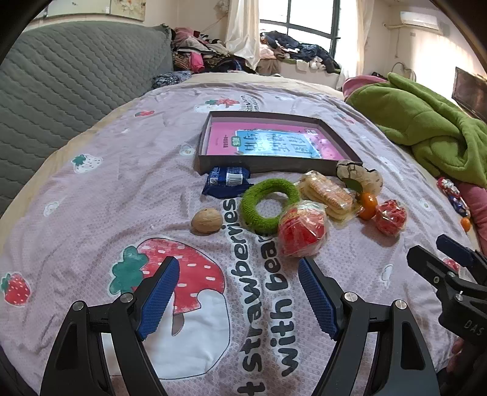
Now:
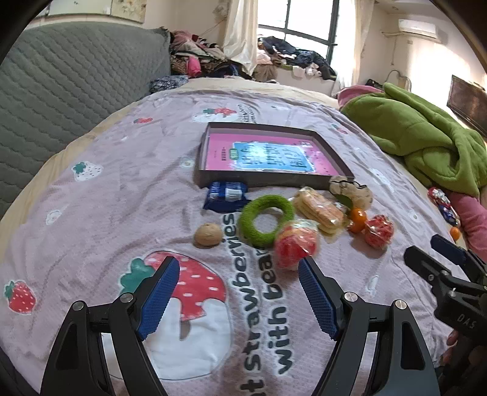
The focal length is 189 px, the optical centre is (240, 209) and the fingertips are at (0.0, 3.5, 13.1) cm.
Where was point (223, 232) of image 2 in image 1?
[223, 218]
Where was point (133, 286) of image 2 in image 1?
[125, 276]
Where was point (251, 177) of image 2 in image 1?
[254, 162]
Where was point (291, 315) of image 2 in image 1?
[297, 309]
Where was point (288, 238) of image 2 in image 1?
[293, 221]
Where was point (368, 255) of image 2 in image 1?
[380, 243]
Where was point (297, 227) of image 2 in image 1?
[303, 209]
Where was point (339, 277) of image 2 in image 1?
[351, 266]
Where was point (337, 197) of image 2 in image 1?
[345, 182]
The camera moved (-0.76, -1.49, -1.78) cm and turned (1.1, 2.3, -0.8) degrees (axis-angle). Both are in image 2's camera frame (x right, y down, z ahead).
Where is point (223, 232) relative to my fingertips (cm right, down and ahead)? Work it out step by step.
Match in image 1: (223, 218)
Lens distortion: small
Corrected for the turn = (223, 218) rotated by (-1.1, -2.3, 0.8) degrees = (215, 221)
Shift in y = 221 − 232 = -11 px
Pixels from centre = 221 − 209 = 12 px
Depth = (focal length × move down − pixels from centre × move ahead) ÷ shift = (189 × (-1.49) − 12 × (-1.78)) ÷ (-11) = (-281.61 − (-21.36)) ÷ (-11) = -260.25 ÷ (-11) = 23.7 cm
Right of the camera = (x − centre x) × depth ÷ focal length = (223 − 240) × 23.7 ÷ 189 = -2.1 cm
Down from the camera = (y − centre y) × depth ÷ focal length = (232 − 209) × 23.7 ÷ 189 = 2.9 cm
Offset = (right, down, depth) − fingertips = (-2.1, 2.9, 23.7) − (0.0, 3.5, 13.1) = (-2.1, -0.6, 10.6) cm
Between the fingers? no
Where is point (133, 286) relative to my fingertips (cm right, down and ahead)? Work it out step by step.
Match in image 1: (125, 276)
Lens distortion: too large to triangulate
Depth by eye ≈ 16.7 cm
Right of the camera ≈ -11.6 cm
Down from the camera ≈ 8.3 cm
Offset = (right, down, depth) − fingertips = (-11.6, 8.3, 16.7) − (0.0, 3.5, 13.1) = (-11.6, 4.8, 3.6) cm
Between the fingers? no
